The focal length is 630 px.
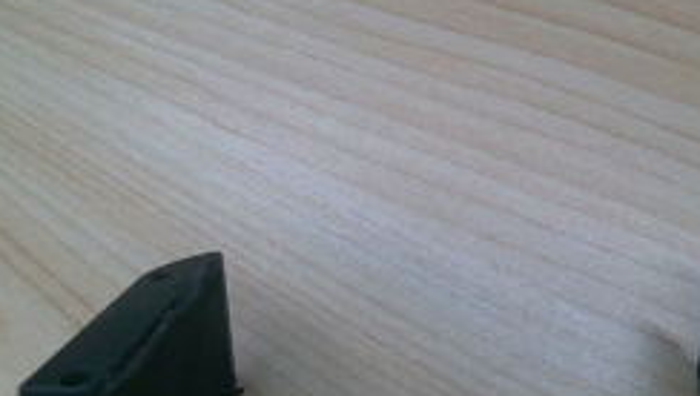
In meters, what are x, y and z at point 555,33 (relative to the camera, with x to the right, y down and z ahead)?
(0.048, -0.039, 0.144)

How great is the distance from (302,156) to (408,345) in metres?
0.046

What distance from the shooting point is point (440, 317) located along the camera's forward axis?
0.361 feet

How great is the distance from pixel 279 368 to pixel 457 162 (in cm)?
5.4

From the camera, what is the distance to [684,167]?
0.123 meters

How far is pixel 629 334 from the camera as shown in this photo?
10.5cm

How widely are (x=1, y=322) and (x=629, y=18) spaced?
0.482 feet

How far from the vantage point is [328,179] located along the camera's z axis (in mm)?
127

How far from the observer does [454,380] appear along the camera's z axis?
104 millimetres

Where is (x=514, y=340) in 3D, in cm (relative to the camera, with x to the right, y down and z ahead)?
(2.9, 2.5, 10.7)

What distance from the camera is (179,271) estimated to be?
3.35 inches

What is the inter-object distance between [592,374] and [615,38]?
0.081 metres

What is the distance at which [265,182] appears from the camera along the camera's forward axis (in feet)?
0.420

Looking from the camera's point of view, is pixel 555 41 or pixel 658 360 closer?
pixel 658 360

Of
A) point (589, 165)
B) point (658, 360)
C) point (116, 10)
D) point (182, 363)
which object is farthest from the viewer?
point (116, 10)

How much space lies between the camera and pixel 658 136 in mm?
127

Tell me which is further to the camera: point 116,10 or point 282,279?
point 116,10

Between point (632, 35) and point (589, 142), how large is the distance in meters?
0.034

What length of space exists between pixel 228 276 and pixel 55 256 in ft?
0.109

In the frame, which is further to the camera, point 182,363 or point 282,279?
point 282,279

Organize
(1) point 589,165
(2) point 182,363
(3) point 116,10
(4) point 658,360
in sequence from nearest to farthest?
(2) point 182,363, (4) point 658,360, (1) point 589,165, (3) point 116,10

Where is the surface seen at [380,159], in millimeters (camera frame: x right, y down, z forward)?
(6, -8, 129)

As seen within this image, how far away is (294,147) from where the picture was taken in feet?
0.434
